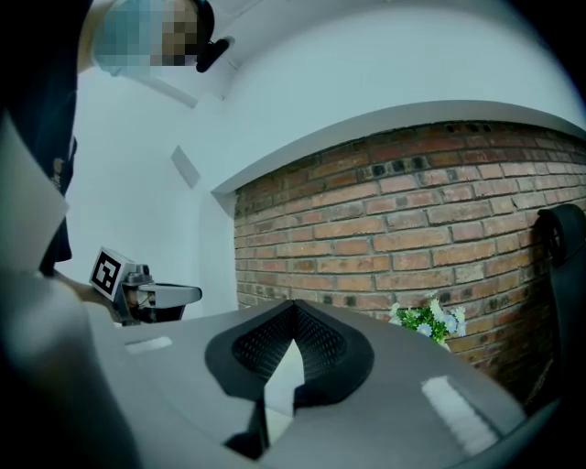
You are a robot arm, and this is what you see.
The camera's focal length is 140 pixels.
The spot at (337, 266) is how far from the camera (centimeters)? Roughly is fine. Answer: 44 cm.
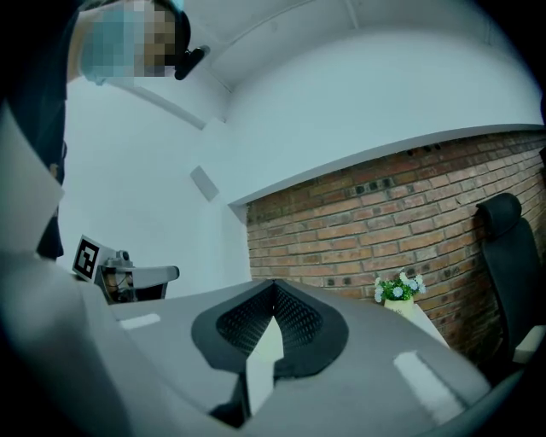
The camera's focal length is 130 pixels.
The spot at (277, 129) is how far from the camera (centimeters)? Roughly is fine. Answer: 68 cm.
